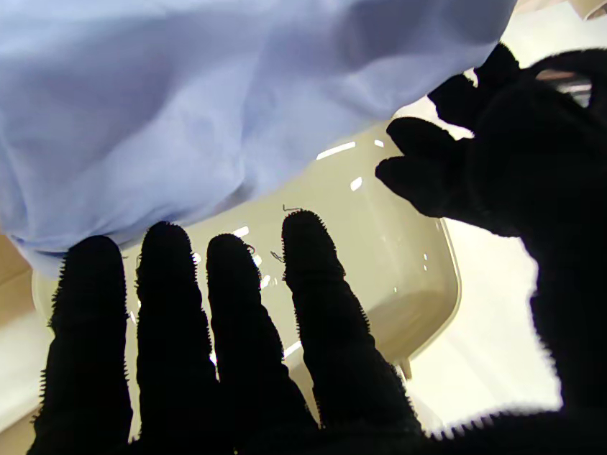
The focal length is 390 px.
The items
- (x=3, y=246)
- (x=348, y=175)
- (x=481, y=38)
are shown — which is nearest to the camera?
(x=481, y=38)

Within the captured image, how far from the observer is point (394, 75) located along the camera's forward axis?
7.04 inches

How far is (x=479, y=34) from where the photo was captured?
17.7cm

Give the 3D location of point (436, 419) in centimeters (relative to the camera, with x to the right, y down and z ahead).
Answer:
(10.6, 15.5, 32.9)

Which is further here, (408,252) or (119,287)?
(408,252)

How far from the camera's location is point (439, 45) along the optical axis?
17.7 centimetres

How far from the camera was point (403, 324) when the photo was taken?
349mm

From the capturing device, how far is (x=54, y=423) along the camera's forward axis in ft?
0.251

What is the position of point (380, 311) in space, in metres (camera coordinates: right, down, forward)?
(0.066, 0.073, 0.353)

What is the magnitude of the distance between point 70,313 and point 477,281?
38.9cm

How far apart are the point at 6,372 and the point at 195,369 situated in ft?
0.692

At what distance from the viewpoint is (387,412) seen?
8.9cm

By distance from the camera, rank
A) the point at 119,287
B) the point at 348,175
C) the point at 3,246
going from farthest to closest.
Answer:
1. the point at 348,175
2. the point at 3,246
3. the point at 119,287

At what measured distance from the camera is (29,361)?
0.227 metres

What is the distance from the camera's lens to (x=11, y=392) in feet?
0.717

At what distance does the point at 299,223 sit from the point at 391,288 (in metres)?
0.261

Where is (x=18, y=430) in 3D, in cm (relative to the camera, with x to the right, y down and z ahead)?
(-17.2, 12.2, 21.7)

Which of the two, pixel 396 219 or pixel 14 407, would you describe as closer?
pixel 14 407

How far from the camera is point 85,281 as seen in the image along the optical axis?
99 millimetres

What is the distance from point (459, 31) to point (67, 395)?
19.3 centimetres

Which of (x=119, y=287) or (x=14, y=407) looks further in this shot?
(x=14, y=407)

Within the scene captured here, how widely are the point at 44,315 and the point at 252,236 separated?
15.6cm

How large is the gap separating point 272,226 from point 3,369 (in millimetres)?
207
